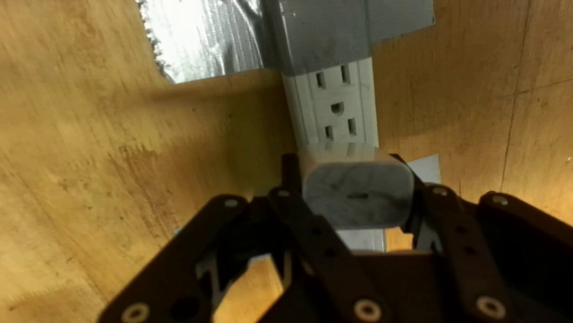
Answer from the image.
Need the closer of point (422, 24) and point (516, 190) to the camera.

Point (422, 24).

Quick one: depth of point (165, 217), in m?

0.210 m.

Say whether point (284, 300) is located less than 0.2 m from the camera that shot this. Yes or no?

Yes.

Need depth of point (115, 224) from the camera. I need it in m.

0.206 m.

